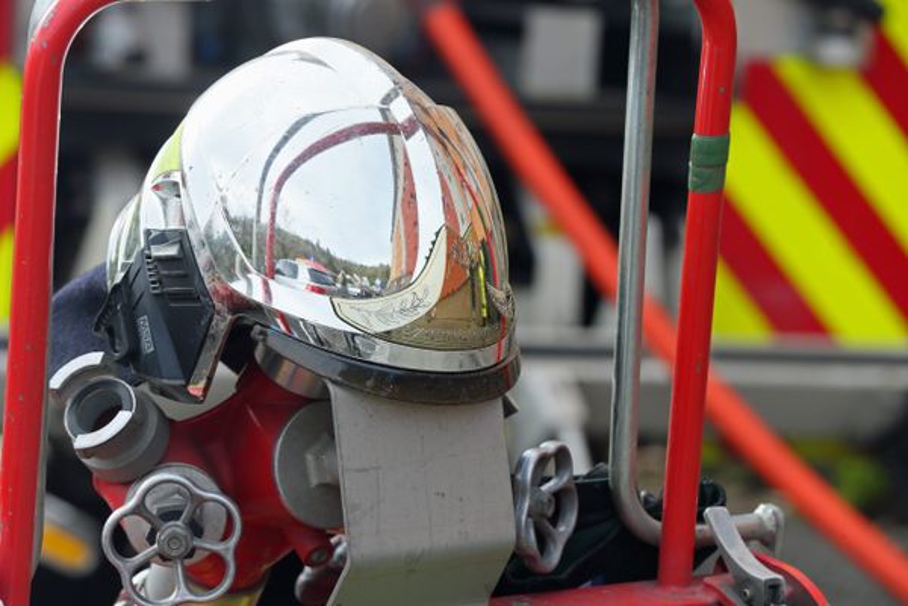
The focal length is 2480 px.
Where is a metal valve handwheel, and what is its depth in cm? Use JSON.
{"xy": [544, 506], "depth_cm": 187.9}
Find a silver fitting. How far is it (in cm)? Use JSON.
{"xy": [115, 429], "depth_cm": 175.0}
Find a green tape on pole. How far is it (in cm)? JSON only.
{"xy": [707, 162], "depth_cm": 189.0}
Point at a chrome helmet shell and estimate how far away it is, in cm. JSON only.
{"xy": [330, 220], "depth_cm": 174.5}
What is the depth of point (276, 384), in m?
1.838
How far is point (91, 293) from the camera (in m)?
1.890
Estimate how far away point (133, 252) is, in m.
1.811
